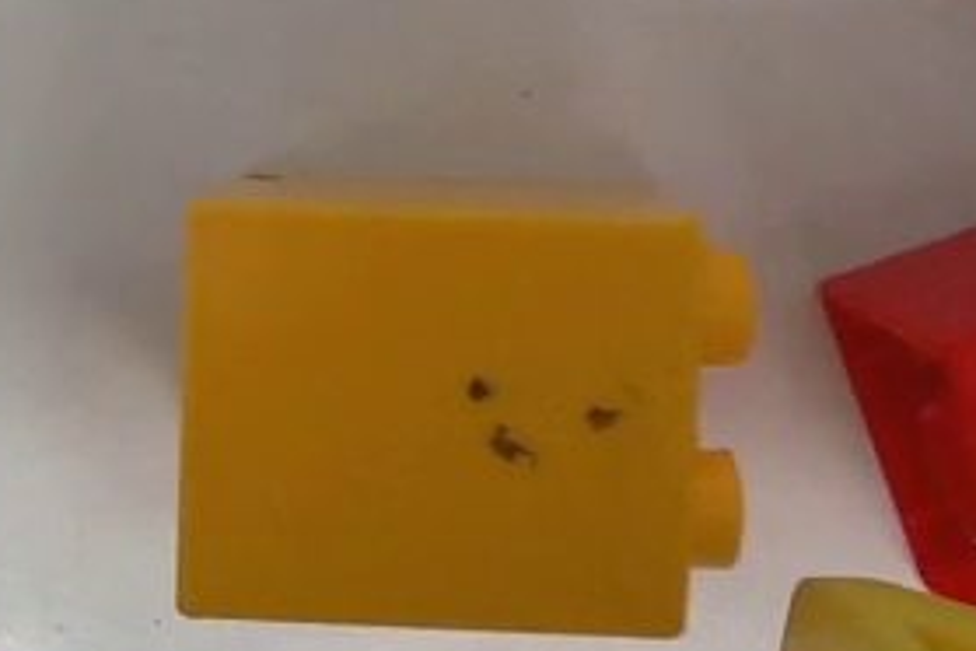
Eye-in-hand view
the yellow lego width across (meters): 0.038
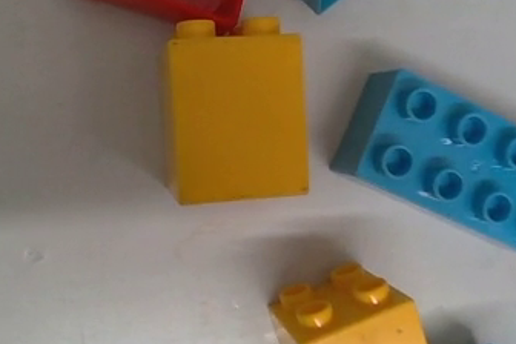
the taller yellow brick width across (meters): 0.033
